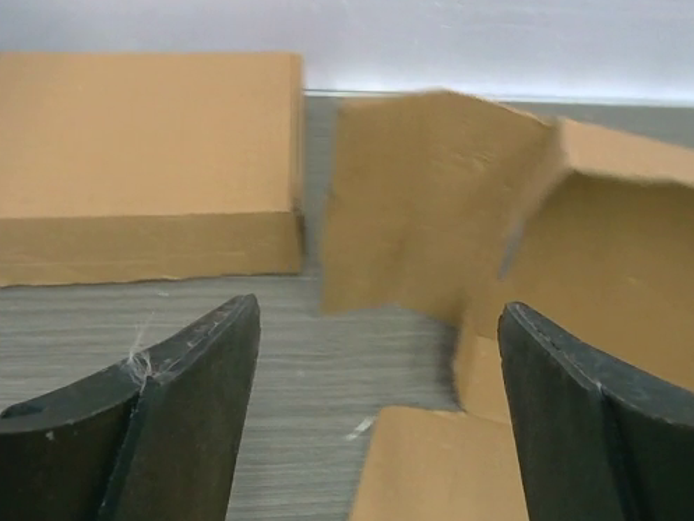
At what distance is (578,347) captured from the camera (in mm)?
105

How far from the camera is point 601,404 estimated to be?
7.9cm

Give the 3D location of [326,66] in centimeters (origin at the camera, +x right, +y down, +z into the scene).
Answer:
(-2.1, -19.4, 54.2)

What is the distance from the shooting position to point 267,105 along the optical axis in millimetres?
443

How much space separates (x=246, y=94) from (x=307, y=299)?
0.178m

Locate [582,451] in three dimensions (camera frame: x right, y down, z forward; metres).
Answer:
(0.038, 0.031, 0.086)

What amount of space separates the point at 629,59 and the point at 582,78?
0.155 ft

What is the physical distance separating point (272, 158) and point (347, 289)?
0.113m

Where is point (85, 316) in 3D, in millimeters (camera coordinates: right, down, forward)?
(-186, 40, 403)

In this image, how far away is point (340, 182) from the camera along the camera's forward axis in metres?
0.310

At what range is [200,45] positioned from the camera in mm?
527

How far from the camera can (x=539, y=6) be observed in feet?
1.608

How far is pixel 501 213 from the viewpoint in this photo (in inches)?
12.31

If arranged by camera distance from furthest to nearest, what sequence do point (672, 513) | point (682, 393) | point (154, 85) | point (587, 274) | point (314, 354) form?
point (154, 85)
point (314, 354)
point (587, 274)
point (682, 393)
point (672, 513)

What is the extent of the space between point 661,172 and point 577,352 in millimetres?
176

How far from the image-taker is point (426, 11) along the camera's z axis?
49.5 cm

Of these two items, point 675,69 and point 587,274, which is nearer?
point 587,274

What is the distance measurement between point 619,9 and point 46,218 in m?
0.515

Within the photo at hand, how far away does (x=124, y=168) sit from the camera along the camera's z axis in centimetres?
40.3

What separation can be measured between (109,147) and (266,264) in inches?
5.72

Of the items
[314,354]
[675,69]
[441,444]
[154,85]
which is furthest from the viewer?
[675,69]

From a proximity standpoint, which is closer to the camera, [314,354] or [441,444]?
[441,444]

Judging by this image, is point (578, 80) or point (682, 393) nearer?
point (682, 393)
